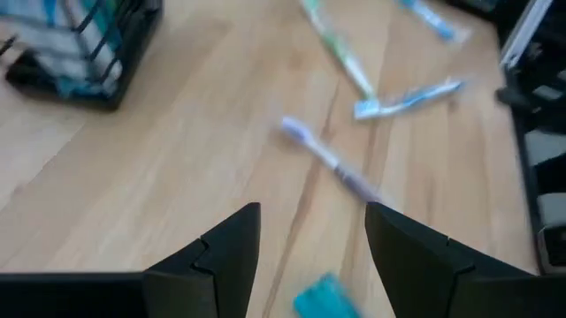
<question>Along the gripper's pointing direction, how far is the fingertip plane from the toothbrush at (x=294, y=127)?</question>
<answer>Around 17.7 centimetres</answer>
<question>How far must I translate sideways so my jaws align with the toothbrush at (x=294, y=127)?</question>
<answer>0.2 centimetres to the left</answer>
